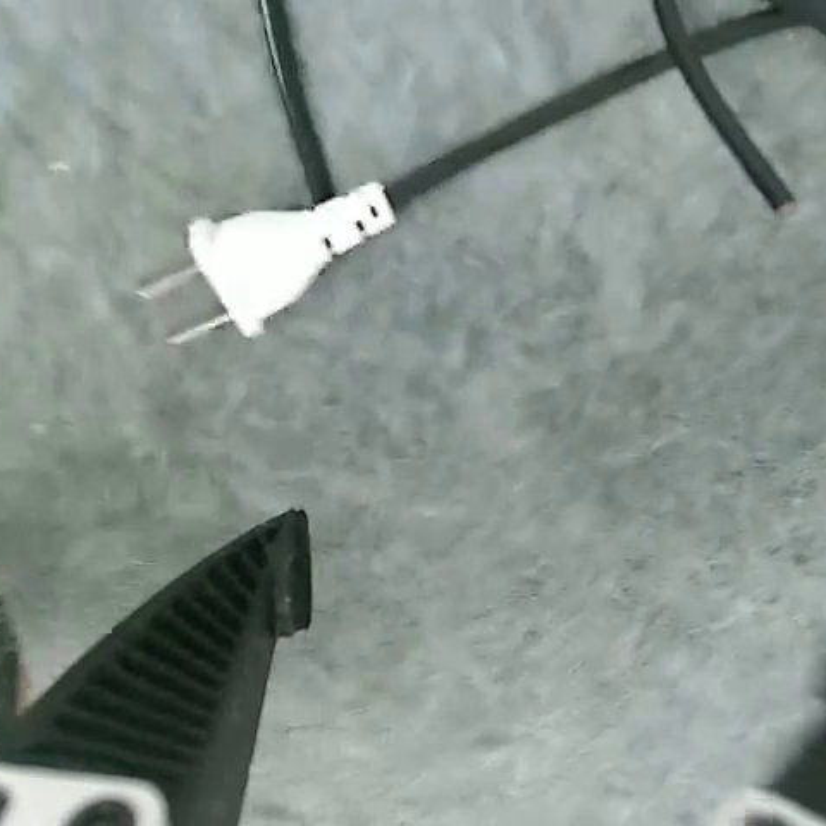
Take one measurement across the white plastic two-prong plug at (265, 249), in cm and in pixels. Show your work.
True size ≈ 2.0 cm
Edge pixels: (258, 212), (278, 309)
Size in pixels = √((278 - 258)² + (309 - 212)²) = 99 px
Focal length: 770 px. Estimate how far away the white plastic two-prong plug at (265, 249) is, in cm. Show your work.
Depth = focal length × true size / size in pixels = 770 × 2.0 / 99 = 15.6 cm
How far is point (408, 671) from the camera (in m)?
0.216
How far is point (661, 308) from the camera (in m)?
0.176
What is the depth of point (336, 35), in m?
0.153
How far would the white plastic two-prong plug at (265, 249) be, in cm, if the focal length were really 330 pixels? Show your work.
Depth = focal length × true size / size in pixels = 330 × 2.0 / 99 = 6.7 cm
